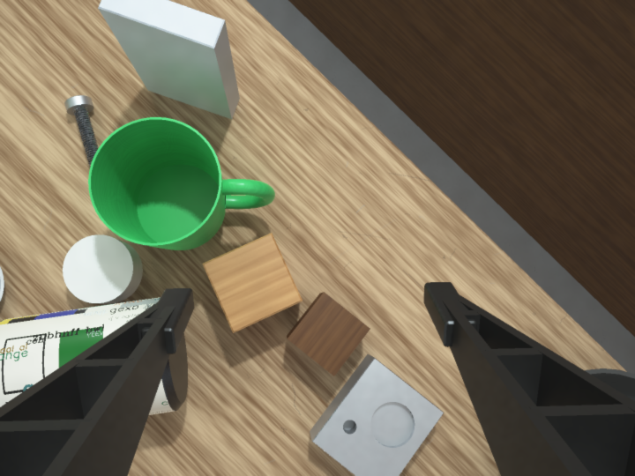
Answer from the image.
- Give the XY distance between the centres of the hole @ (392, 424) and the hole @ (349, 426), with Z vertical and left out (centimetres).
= 2.9
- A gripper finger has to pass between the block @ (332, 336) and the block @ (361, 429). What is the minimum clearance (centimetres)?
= 1.6
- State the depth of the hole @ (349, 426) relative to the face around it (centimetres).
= 1.2
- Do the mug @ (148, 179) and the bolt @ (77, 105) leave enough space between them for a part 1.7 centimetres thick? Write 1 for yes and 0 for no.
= 1
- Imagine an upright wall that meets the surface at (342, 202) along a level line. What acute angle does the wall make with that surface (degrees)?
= 90
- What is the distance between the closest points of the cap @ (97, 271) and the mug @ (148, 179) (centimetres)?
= 1.1
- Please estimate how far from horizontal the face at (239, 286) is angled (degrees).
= 0
